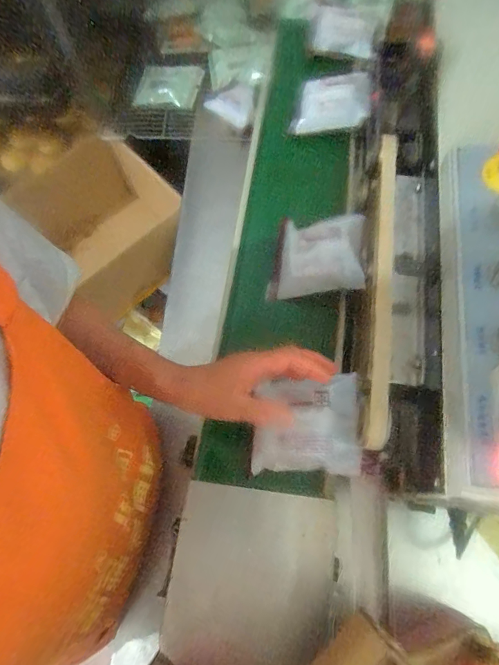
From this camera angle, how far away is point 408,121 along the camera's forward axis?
49.1cm

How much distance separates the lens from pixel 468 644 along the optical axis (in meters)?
0.411

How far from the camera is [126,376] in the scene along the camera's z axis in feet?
1.140

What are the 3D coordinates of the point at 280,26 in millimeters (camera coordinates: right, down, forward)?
(56, -556, 728)

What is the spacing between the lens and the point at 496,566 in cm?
51.1

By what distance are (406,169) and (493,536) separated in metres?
0.486

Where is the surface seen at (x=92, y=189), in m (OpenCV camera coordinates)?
(-0.424, -0.387, 1.087)

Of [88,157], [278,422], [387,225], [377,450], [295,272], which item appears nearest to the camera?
[278,422]

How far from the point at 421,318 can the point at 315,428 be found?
0.148 meters

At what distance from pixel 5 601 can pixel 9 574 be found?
0.67 inches

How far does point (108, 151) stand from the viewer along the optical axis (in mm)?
1032

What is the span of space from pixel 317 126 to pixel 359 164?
0.320 ft

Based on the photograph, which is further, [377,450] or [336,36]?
[336,36]

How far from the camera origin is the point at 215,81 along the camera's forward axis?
0.840 metres

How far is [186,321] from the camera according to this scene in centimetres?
73.5

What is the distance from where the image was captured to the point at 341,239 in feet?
1.555

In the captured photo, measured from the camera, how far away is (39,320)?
0.904 feet

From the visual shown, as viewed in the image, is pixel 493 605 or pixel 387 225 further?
pixel 493 605

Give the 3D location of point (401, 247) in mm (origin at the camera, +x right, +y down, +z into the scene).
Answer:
(157, -88, 415)

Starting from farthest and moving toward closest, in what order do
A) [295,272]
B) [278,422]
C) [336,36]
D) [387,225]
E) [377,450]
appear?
[336,36], [295,272], [387,225], [377,450], [278,422]

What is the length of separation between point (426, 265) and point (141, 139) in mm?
679

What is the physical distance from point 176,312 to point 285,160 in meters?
0.318

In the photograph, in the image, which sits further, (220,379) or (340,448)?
(340,448)
